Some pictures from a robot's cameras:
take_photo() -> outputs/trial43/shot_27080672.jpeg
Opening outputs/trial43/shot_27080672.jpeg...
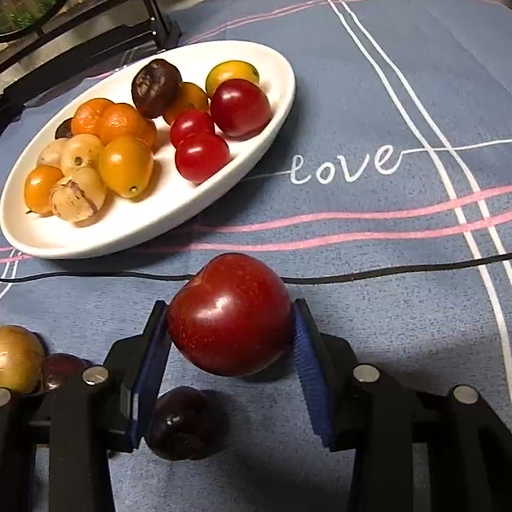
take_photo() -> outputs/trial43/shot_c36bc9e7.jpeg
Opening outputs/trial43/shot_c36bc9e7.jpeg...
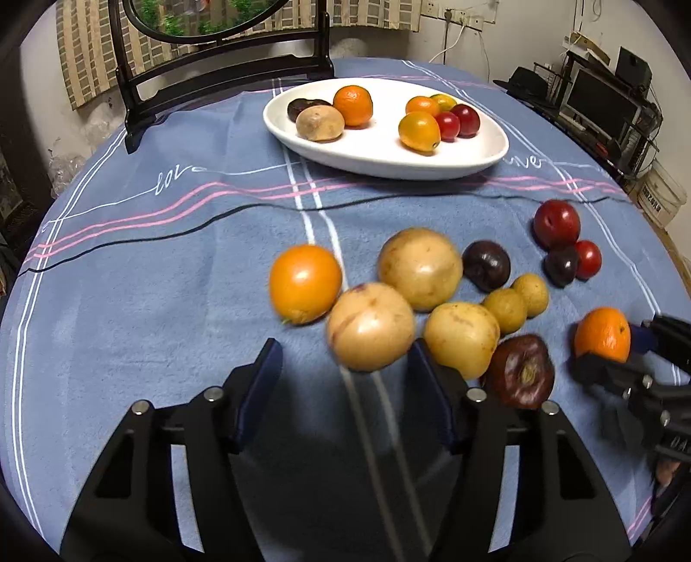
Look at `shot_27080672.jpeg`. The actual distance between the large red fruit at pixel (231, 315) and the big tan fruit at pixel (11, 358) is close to 13.7 cm.
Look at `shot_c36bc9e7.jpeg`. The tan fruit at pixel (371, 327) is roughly 3.9 cm across.
